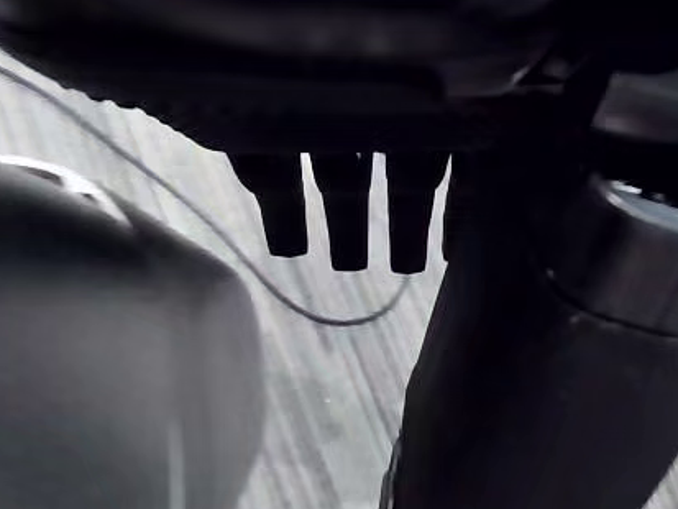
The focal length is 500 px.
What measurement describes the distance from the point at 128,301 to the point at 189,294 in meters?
0.03

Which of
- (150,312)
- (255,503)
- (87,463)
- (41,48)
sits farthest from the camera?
(255,503)

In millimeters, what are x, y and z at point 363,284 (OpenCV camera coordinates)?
(34, 42, 676)

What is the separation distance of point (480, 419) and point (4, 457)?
0.10 metres

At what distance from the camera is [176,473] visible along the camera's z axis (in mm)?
150

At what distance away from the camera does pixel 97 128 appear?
62.5 centimetres

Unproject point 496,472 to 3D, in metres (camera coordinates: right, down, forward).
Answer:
(0.020, 0.028, 0.059)

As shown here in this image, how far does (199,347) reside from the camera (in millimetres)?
170

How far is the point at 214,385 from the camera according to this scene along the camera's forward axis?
0.573ft

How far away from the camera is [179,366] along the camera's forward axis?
157 mm

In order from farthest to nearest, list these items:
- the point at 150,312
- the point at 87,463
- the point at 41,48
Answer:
1. the point at 150,312
2. the point at 87,463
3. the point at 41,48

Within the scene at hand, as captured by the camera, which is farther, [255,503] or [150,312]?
[255,503]

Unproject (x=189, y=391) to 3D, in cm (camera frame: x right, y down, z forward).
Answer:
(-4.5, 4.3, 16.0)

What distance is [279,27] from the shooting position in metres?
0.05

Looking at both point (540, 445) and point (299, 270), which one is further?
point (299, 270)

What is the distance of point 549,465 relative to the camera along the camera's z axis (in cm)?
5.5

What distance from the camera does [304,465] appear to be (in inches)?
23.98

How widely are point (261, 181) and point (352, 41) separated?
80 millimetres

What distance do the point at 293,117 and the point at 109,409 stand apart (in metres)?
0.10

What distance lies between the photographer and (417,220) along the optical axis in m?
0.13

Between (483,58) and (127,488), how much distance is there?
137 millimetres

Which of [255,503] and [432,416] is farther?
[255,503]

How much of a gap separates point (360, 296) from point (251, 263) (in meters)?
0.14
